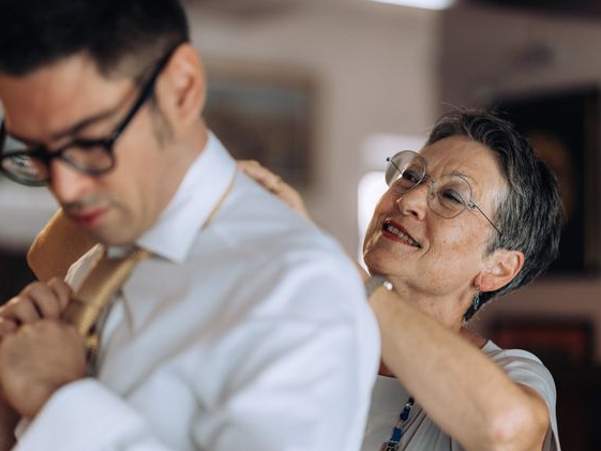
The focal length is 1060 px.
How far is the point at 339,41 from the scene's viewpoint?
9152 millimetres

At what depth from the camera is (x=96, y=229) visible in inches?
48.5

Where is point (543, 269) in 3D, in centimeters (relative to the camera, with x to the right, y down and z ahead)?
(57, 10, 247)

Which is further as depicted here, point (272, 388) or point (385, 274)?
point (385, 274)

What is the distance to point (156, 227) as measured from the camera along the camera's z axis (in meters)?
1.27

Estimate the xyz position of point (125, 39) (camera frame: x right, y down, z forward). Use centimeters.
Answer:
(-19, -21, 117)

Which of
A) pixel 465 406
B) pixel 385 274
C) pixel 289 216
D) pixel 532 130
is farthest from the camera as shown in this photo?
pixel 532 130

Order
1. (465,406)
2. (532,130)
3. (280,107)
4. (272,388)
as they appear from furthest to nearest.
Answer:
(280,107)
(532,130)
(465,406)
(272,388)

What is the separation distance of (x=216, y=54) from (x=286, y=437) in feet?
25.3

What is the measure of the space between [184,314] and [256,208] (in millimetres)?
174

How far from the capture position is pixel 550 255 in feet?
7.96

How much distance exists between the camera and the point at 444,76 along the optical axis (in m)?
8.72

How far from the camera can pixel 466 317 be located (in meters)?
2.43

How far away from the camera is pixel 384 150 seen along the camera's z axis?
31.0ft

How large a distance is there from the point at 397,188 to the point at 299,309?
1.21 metres

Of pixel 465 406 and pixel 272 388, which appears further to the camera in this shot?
pixel 465 406

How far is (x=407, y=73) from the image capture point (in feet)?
30.8

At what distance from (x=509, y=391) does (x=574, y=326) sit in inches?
212

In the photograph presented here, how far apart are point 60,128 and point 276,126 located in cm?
776

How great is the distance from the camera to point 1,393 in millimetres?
1369

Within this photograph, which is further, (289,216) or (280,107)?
(280,107)

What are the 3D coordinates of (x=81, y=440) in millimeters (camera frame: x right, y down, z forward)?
(-238, 234, 1154)

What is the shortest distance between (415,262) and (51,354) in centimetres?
111
